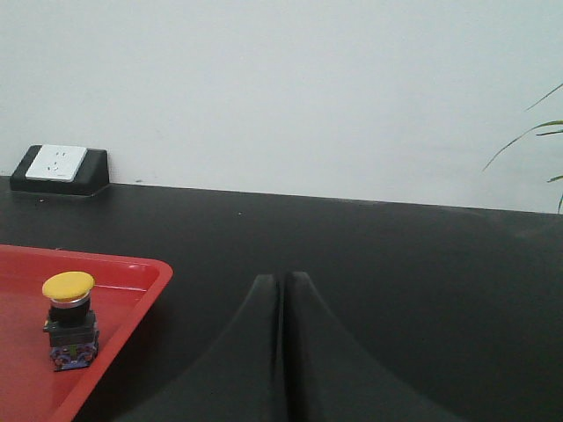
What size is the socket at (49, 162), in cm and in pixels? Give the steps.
True size ≈ 8.9 cm
Endpoints: (33, 161), (80, 165)
Size in pixels = √((80 − 33)² + (165 − 161)²) = 47 px
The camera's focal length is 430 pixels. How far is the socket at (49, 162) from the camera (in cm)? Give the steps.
Depth = focal length × true size / size in pixels = 430 × 8.9 / 47 = 81.4 cm
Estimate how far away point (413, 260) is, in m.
0.618
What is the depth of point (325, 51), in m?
0.795
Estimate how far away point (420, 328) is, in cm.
46.6
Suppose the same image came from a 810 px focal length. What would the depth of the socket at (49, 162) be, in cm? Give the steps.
Depth = focal length × true size / size in pixels = 810 × 8.9 / 47 = 153.4 cm
